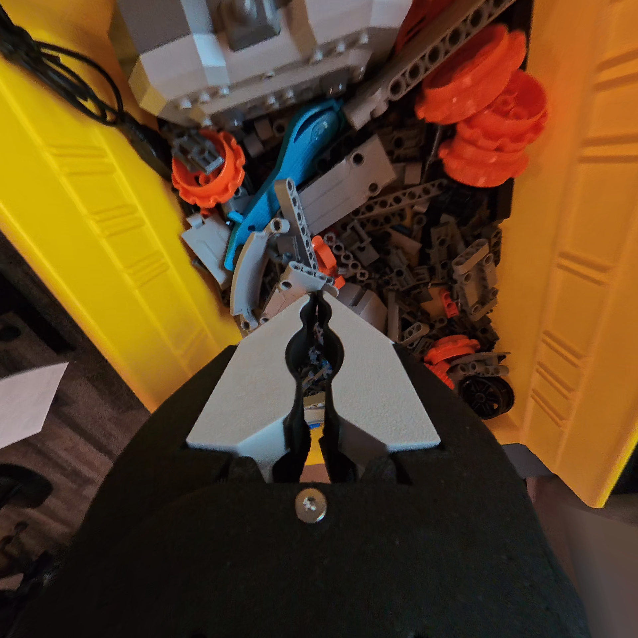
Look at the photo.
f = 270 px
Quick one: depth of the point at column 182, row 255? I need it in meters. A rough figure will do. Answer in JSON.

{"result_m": 0.15}

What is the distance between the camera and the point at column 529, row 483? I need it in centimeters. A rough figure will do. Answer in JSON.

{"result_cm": 36}

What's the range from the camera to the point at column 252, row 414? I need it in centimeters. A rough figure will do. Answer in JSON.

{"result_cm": 7}

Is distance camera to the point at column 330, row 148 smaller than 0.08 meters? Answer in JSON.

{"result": false}

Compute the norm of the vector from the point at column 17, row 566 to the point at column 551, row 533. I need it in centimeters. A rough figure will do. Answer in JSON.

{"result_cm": 379}

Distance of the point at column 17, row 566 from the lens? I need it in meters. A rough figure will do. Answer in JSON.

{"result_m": 2.20}

